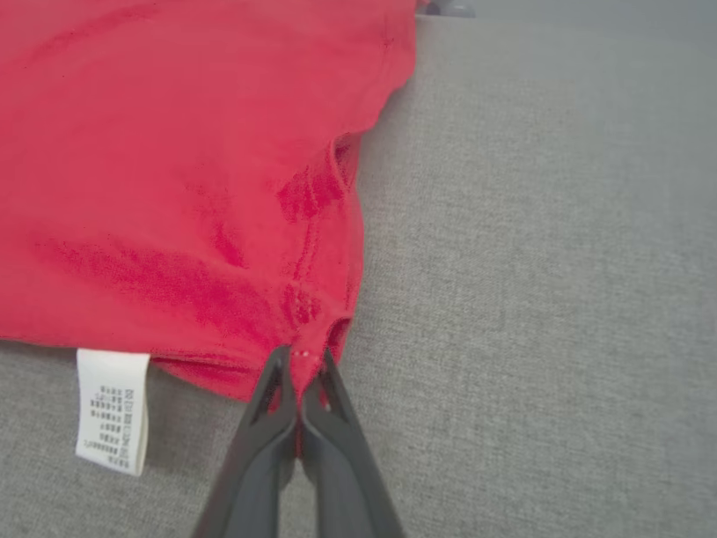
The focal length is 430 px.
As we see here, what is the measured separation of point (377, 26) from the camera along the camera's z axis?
9.93 inches

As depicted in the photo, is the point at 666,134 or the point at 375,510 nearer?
the point at 375,510

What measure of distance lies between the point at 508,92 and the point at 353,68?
78mm

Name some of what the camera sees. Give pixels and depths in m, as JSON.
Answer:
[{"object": "garment", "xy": [39, 169], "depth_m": 0.191}]

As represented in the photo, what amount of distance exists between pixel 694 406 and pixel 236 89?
22.6 cm

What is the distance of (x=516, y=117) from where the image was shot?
224 millimetres

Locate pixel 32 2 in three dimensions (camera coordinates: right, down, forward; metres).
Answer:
(-0.236, -0.196, 0.299)

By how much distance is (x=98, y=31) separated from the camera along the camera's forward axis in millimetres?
267

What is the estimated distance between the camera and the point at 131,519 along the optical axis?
114 mm

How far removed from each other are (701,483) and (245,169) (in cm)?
19.0

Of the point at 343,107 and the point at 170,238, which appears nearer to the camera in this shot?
the point at 170,238

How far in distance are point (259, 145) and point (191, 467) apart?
13.7cm

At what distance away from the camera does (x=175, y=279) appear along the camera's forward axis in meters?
0.15

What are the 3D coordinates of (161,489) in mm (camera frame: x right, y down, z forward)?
(-60, 67, 119)

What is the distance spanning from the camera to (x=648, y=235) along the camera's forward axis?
181 millimetres

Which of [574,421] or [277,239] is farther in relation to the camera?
[277,239]

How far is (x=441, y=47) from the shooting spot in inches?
10.48

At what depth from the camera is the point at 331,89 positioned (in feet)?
0.72
